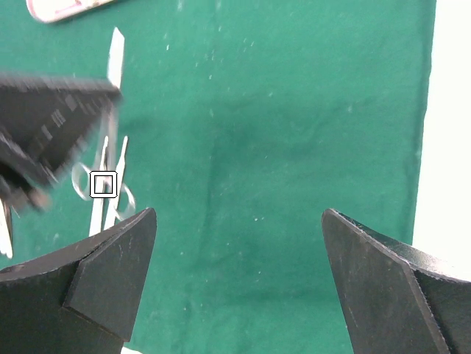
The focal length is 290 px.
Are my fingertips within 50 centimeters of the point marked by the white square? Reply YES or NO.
YES
